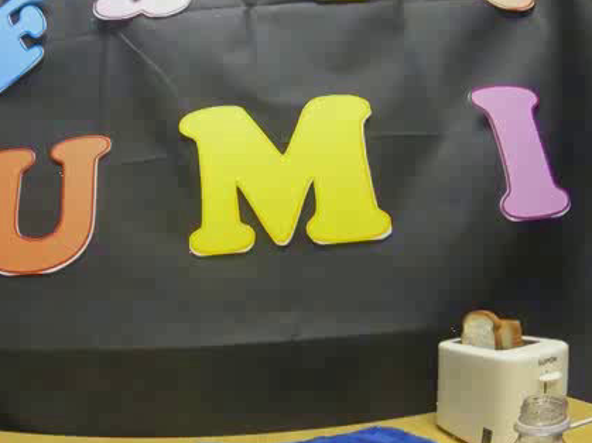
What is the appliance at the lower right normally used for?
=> It is normally used for browning slices of bread.
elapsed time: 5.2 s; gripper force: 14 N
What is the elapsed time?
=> The elapsed time is 5.2 seconds.
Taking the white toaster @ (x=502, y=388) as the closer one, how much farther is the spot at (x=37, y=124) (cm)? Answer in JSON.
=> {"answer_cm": 29.7}
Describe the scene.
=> Large, colorful cutout letters are fixed to a black backdrop, with a yellow M near the middle. Below it is a yellowish tabletop holding a white toaster with bread in it, a clear jar and something blue.
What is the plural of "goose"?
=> Geese
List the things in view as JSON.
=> ["toaster", "bread slices", "clear glass jar", "blue cloth", "yellowish tabletop", "black backdrop", "colorful cutout letters"]
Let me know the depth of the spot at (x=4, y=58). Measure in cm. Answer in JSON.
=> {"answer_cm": 80.1}
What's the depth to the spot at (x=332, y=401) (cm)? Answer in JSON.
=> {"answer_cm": 66.2}
